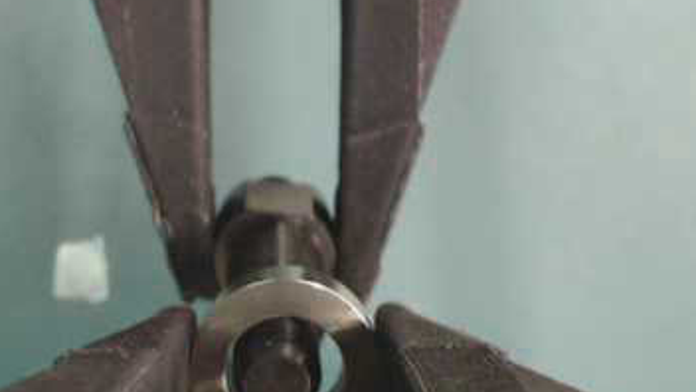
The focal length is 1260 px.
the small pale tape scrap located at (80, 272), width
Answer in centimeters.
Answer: Around 1.2 centimeters
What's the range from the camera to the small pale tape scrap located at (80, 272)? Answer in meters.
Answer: Around 0.277 meters
